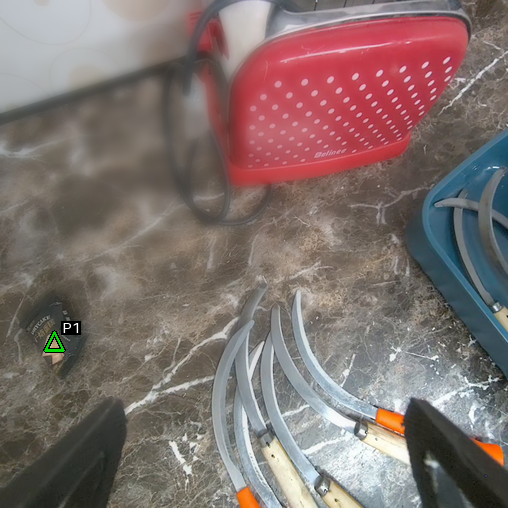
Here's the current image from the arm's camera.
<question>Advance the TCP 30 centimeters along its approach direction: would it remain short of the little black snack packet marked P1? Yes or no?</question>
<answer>no</answer>
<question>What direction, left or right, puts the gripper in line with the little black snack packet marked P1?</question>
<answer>left</answer>
